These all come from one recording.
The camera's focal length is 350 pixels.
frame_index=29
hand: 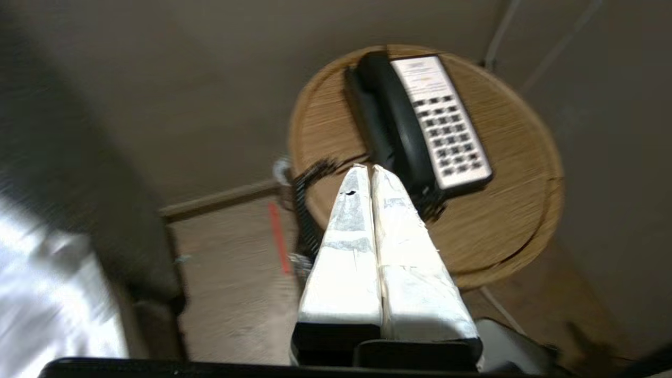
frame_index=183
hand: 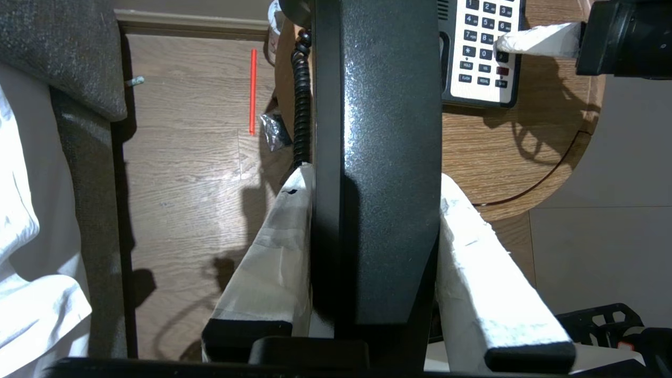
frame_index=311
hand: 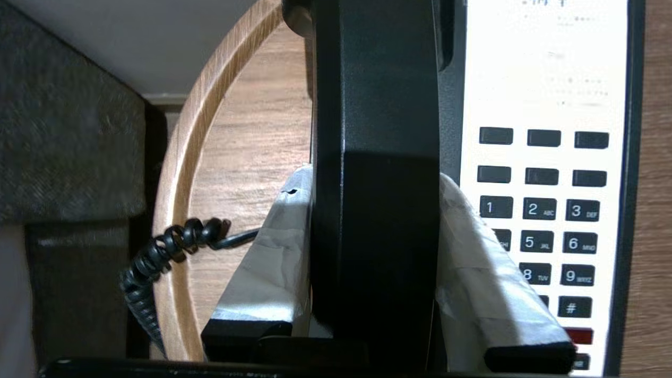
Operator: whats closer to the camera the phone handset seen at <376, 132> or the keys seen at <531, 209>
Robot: The phone handset.
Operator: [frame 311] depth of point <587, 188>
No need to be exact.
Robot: Roughly 7 inches.
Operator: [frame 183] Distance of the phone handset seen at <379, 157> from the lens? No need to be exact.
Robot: Roughly 3 inches.
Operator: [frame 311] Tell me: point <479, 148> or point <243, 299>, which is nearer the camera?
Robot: Point <243, 299>.
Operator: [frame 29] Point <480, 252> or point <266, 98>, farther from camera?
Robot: Point <266, 98>.
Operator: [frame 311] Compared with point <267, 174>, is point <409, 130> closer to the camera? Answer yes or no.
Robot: Yes.
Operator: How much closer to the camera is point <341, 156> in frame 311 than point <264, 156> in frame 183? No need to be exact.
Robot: 33 inches.
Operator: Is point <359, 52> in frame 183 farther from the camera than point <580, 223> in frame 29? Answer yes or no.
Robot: No.
